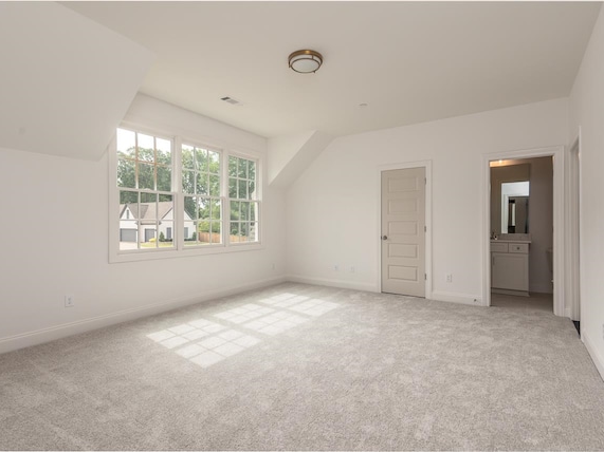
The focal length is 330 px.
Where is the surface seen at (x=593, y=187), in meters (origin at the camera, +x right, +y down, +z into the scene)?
(2.36, -0.31, 2.59)

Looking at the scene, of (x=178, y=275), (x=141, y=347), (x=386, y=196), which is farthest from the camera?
(x=386, y=196)

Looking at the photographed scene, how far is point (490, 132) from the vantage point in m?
4.37

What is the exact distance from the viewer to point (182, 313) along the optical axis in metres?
4.14

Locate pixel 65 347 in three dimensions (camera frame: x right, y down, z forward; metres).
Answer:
(-2.16, 1.12, 3.06)

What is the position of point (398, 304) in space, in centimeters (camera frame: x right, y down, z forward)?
(134, 109, 451)

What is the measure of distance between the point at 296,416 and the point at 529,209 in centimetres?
525

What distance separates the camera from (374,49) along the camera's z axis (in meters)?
2.86

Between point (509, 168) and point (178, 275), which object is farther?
point (509, 168)

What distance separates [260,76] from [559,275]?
13.7 feet

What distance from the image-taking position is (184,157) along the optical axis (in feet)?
15.3

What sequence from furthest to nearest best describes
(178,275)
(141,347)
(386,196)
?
(386,196) > (178,275) > (141,347)

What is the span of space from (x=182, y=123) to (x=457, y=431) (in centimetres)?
444

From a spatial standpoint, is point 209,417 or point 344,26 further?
point 344,26

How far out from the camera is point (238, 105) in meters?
4.30

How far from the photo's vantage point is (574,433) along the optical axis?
1.72 metres

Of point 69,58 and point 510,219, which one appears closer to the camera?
point 69,58

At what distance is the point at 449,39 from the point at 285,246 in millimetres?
4474

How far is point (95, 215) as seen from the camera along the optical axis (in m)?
3.62

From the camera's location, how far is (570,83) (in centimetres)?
351

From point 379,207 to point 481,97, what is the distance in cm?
208

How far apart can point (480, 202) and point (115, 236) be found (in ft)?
15.0

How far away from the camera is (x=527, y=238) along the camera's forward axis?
5.18 metres
